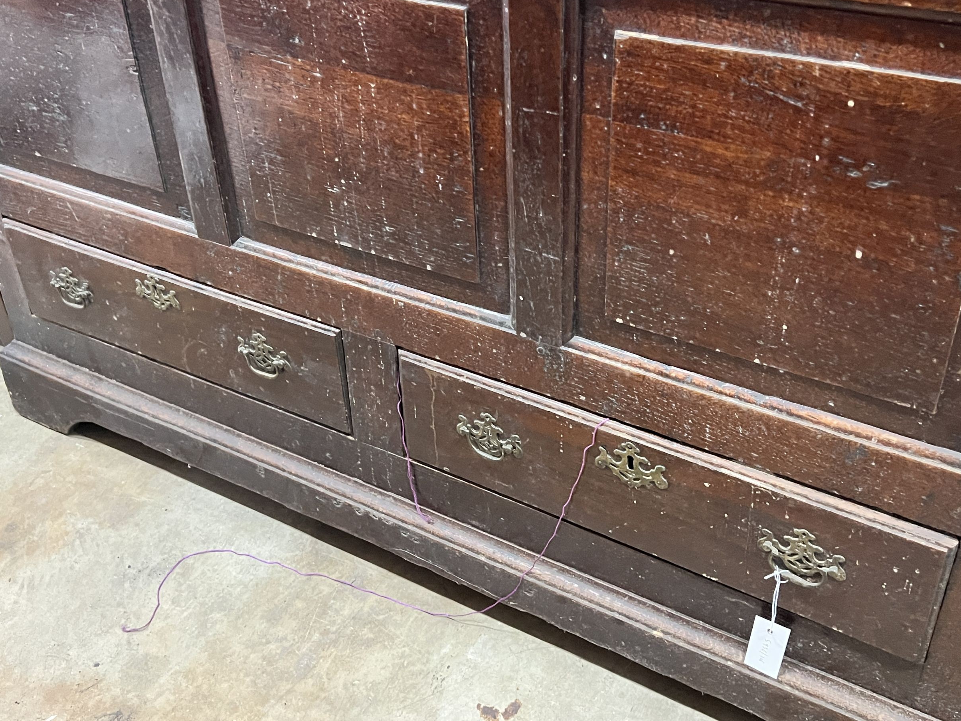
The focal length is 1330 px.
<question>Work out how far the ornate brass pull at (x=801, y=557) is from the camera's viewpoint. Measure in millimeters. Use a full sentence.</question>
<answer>From the lens, the ornate brass pull at (x=801, y=557) is about 1202 mm away.</answer>
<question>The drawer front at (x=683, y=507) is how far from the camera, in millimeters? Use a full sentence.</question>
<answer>The drawer front at (x=683, y=507) appears at a camera distance of 1250 mm.</answer>
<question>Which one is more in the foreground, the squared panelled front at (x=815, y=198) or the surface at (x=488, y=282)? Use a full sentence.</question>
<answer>Of the squared panelled front at (x=815, y=198) and the surface at (x=488, y=282), nearest the camera position is the squared panelled front at (x=815, y=198).</answer>
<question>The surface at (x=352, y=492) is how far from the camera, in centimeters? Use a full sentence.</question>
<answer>In camera coordinates, the surface at (x=352, y=492) has a depth of 150.2 cm.</answer>
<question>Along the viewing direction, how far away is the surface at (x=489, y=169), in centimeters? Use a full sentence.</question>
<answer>The estimated depth of the surface at (x=489, y=169) from the camera is 119.9 cm.</answer>
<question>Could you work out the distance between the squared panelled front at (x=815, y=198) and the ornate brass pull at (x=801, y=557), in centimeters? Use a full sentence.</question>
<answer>A straight line from the squared panelled front at (x=815, y=198) to the ornate brass pull at (x=801, y=557) would be 34.8 cm long.</answer>
